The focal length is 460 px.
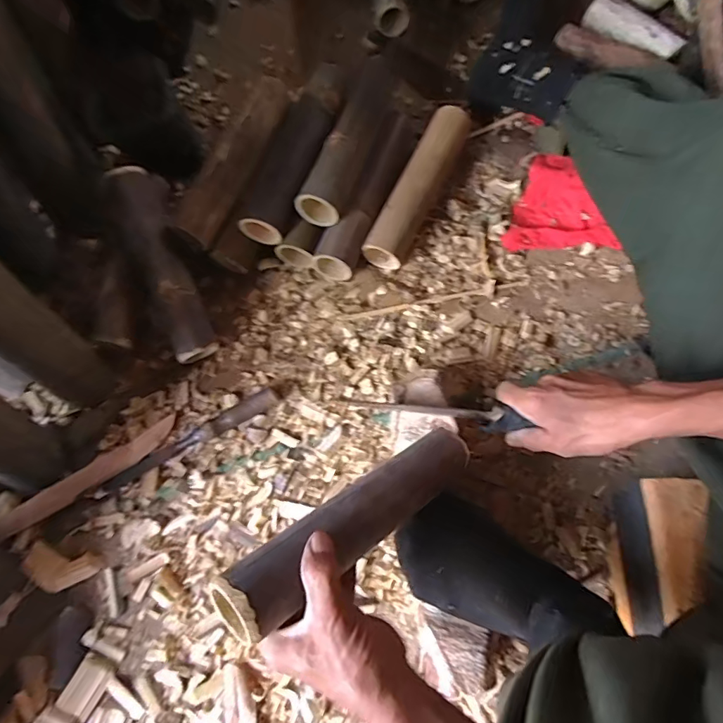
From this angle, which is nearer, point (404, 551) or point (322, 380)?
point (404, 551)

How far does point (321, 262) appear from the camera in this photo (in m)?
0.630

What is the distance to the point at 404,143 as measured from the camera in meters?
0.720

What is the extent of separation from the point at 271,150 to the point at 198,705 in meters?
0.662

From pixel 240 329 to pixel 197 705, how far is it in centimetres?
43.2

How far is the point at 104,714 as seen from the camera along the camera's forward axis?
0.511 metres

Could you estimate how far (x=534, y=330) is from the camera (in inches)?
24.14

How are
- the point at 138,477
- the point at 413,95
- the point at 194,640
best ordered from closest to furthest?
1. the point at 194,640
2. the point at 138,477
3. the point at 413,95

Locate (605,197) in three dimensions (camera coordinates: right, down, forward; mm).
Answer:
(306, -206, 567)

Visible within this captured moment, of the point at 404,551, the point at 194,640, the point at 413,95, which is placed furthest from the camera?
the point at 413,95

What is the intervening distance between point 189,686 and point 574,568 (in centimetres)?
44.4

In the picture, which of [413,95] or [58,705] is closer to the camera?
[58,705]

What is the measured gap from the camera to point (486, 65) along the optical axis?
67.3cm

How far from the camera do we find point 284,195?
0.617 m

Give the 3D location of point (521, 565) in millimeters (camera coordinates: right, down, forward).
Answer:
(158, 200, 456)

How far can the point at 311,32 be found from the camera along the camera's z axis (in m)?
0.780

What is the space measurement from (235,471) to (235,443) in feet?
0.117

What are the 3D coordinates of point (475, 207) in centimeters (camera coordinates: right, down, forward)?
(16.9, -22.8, 67.7)

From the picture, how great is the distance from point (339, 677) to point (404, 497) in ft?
0.494

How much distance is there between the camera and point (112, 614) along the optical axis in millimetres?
542

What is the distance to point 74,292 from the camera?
0.675 metres

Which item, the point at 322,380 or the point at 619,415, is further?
the point at 322,380

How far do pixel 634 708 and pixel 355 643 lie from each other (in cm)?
21.4
